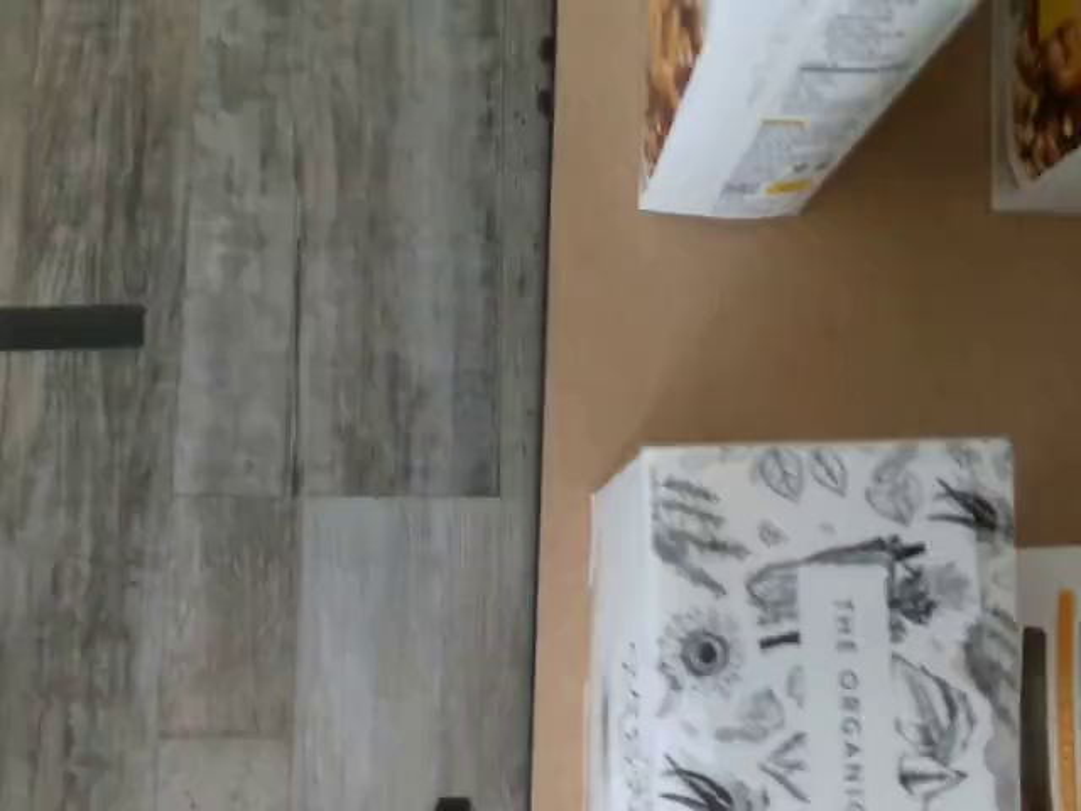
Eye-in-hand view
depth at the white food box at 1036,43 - 336 millimeters
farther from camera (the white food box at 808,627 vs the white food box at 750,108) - the white food box at 750,108
